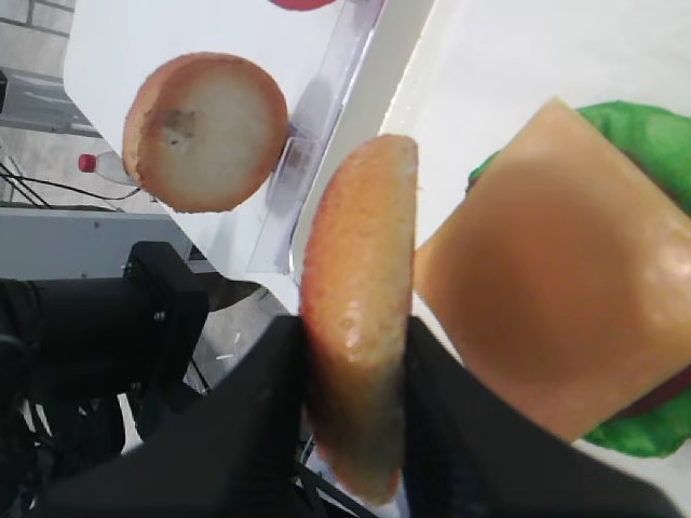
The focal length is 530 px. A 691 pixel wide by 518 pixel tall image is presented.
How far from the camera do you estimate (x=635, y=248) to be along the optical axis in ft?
0.48

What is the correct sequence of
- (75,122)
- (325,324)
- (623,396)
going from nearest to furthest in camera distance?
1. (325,324)
2. (623,396)
3. (75,122)

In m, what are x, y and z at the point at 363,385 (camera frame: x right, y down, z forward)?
(0.003, 0.027, 0.099)

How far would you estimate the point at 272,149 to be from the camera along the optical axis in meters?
0.33

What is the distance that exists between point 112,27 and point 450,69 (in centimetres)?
42.0

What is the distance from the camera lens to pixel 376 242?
0.341 ft

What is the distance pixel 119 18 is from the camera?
526 millimetres

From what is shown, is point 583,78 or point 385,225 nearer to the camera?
point 385,225

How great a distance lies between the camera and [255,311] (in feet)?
6.56

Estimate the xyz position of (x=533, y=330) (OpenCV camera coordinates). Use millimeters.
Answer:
(59, 28, 168)

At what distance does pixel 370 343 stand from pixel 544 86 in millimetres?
173

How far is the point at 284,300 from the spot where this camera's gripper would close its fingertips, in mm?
236

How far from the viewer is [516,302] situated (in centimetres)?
17.3

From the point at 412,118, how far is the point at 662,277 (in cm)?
16.3

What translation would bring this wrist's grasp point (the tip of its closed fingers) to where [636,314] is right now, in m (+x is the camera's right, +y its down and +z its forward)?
(0.079, -0.005, 0.023)

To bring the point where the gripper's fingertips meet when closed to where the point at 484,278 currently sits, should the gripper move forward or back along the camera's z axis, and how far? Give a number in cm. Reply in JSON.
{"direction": "forward", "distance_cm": 6.2}

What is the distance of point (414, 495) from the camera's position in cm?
9.8

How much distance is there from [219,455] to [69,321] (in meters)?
0.39

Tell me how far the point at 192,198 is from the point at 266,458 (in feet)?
0.83

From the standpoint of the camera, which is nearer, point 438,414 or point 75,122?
point 438,414

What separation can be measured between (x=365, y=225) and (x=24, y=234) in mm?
912

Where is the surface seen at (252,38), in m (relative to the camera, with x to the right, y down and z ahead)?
(-0.069, -0.146, 0.378)

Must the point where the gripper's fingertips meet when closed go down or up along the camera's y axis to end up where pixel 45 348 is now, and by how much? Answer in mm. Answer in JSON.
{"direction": "down", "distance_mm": 51}

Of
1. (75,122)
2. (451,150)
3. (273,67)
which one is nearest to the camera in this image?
(451,150)

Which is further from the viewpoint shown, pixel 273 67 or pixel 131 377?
pixel 131 377

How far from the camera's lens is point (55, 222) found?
0.89 meters

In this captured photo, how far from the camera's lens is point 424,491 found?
85 mm
